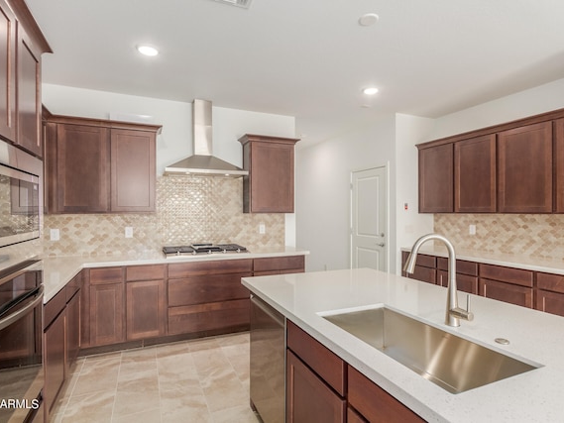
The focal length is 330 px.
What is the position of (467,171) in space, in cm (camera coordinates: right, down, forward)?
(220, -47, 389)

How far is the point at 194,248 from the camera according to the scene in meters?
3.73

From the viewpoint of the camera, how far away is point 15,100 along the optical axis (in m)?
1.65

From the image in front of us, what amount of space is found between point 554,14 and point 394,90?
1535 mm

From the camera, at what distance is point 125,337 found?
3258 mm

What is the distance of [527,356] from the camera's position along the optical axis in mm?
1096

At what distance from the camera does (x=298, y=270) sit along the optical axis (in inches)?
153

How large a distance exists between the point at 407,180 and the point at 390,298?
10.2 ft

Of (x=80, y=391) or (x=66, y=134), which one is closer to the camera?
(x=80, y=391)

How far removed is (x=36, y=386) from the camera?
1642 millimetres

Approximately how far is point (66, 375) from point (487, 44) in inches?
163

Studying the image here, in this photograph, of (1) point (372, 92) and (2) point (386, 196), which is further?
(2) point (386, 196)

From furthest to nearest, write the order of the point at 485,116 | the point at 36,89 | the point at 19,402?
the point at 485,116
the point at 36,89
the point at 19,402

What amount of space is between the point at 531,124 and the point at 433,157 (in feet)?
3.88

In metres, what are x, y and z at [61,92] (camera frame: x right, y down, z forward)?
(-2.33, -1.26, 3.54)

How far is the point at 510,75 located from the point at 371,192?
7.26 feet

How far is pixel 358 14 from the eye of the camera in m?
2.24

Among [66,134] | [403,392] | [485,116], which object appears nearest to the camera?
[403,392]

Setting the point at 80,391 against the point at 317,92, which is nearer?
the point at 80,391

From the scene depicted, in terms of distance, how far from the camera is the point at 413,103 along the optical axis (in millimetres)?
4037

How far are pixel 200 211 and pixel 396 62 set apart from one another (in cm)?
268

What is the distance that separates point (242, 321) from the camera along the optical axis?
144 inches

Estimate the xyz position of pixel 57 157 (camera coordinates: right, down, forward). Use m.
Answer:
(-2.16, -0.53, 3.23)
